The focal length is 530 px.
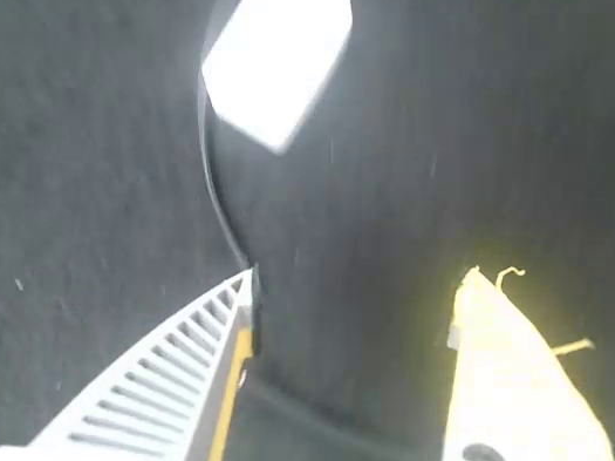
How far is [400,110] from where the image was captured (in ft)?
0.602

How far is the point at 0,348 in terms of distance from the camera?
17.2cm

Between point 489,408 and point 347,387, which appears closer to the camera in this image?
point 489,408

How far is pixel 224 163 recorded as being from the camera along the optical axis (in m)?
0.180

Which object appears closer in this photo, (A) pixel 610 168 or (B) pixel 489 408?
(B) pixel 489 408

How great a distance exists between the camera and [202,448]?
0.088 meters

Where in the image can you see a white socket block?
(278, 49)

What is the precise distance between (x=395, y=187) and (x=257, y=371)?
0.076 m

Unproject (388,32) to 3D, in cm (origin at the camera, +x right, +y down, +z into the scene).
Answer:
(2.9, -7.0, 18.6)

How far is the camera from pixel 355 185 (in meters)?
0.180

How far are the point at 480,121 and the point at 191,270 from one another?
11.1cm

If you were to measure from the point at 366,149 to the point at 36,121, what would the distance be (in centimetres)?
11.2

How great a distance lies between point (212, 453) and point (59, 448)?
0.026 metres

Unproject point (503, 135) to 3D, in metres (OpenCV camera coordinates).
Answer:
(0.068, -0.033, 0.183)

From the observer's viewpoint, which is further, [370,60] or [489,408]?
[370,60]

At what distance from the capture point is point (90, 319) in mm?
174

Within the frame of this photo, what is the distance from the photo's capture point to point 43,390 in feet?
0.561

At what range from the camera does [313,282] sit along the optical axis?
0.177 metres
